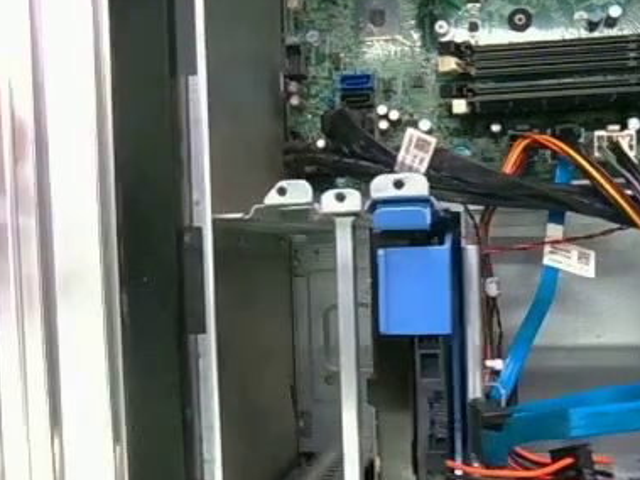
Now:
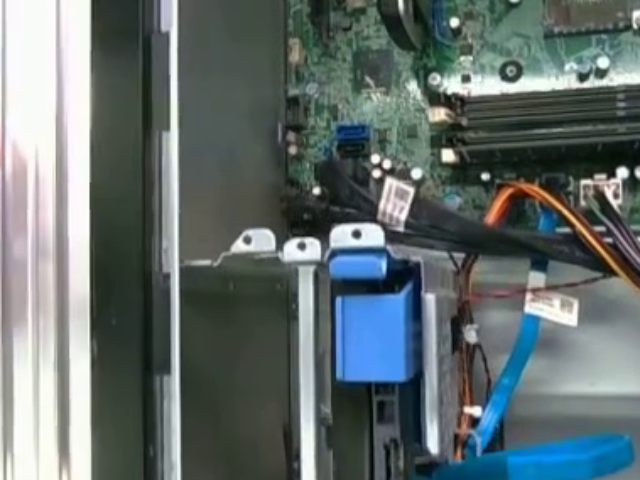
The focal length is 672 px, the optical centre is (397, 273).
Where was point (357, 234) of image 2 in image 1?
[399, 183]
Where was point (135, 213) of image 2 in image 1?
[165, 163]
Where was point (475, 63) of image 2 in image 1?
[483, 10]
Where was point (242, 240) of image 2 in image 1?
[276, 192]
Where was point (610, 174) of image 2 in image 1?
[623, 126]
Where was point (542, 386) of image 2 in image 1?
[549, 337]
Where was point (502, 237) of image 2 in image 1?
[524, 189]
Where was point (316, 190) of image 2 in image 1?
[320, 142]
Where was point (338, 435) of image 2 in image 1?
[376, 389]
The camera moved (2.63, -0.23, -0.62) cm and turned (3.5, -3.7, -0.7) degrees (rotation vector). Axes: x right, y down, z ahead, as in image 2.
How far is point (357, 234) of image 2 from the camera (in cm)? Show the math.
In image 1: (399, 183)
Lens distortion: small
Corrected for the turn = (399, 183) rotated by (-3.5, 3.7, 0.7) degrees = (443, 225)
Parallax in x = 443 - 357 = 86 px
Pixels from centre = 443 - 397 = 46 px
Depth = (focal length * move right - pixels from centre * move ahead) / parallax = (672 * 2.63 - 46 * (-0.62)) / 86 = (1767.36 - (-28.52)) / 86 = 1795.88 / 86 = 20.9 cm
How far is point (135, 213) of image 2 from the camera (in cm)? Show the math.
In image 1: (165, 163)
Lens distortion: small
Corrected for the turn = (165, 163) rotated by (-3.5, 3.7, 0.7) degrees = (215, 204)
Parallax in x = 215 - 135 = 80 px
Pixels from centre = 215 - 397 = -182 px
Depth = (focal length * move right - pixels from centre * move ahead) / parallax = (672 * 2.63 - (-182) * (-0.62)) / 80 = (1767.36 - 112.84) / 80 = 1654.52 / 80 = 20.7 cm
